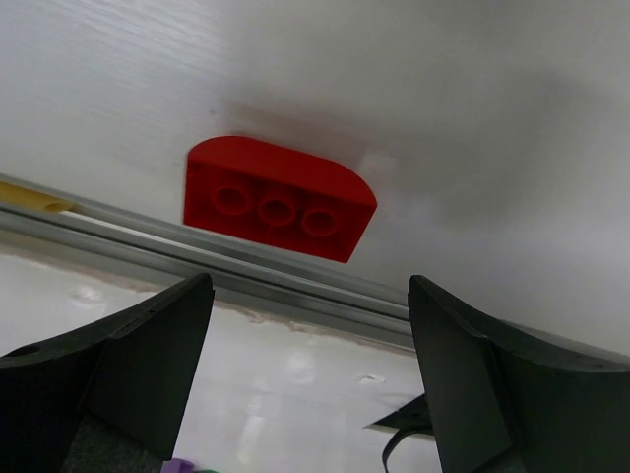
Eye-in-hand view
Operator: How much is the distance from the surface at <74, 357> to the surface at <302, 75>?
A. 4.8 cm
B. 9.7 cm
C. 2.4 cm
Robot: B
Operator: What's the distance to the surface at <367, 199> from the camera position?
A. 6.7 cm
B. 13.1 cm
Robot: B
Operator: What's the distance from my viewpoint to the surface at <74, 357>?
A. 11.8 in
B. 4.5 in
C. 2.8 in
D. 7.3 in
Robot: C
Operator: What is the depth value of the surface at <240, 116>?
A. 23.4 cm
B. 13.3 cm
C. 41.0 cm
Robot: B
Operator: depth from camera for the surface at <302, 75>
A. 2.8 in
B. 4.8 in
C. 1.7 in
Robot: B
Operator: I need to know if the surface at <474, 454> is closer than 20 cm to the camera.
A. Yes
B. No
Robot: A
